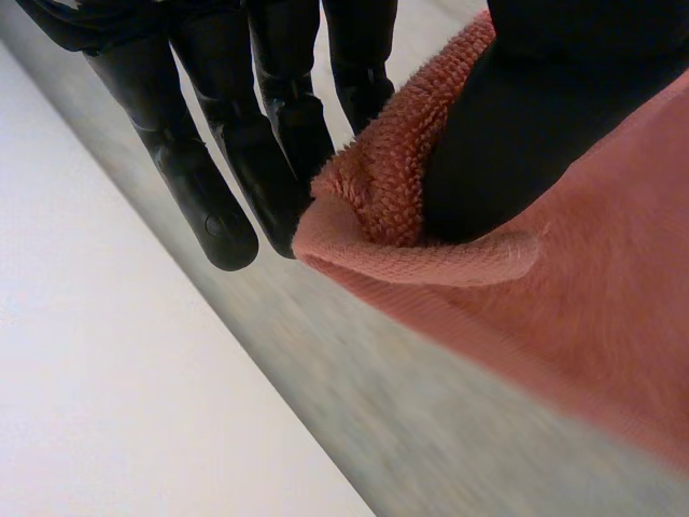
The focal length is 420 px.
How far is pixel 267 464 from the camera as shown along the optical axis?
0.555 m

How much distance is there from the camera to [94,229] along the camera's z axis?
68.6 cm

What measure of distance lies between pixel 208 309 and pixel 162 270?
0.102 meters

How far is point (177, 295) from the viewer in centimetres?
66.4

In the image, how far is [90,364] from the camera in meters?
0.562

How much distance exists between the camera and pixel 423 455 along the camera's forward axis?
54.5cm

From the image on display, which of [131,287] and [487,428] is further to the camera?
[131,287]

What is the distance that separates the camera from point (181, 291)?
670 millimetres

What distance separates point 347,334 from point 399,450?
168 mm

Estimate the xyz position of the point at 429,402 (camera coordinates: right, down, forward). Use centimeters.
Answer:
(10.9, 18.2, 54.9)

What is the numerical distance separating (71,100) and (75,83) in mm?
35

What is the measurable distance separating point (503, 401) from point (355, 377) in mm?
192

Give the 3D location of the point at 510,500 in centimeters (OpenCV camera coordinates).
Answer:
(20.0, 28.8, 50.6)

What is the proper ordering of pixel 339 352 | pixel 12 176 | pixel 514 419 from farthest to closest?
pixel 12 176
pixel 339 352
pixel 514 419

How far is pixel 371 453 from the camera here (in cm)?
56.8

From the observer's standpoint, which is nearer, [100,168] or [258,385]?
[258,385]

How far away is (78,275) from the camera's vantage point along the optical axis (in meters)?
0.630

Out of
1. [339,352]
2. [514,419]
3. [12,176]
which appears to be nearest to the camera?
[514,419]

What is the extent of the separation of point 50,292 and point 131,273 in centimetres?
11.0

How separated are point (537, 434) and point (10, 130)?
0.968 m

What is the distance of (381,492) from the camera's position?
55.9 cm

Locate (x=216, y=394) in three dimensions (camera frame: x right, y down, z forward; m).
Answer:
(-0.181, 0.186, 0.592)

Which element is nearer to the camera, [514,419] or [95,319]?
[514,419]
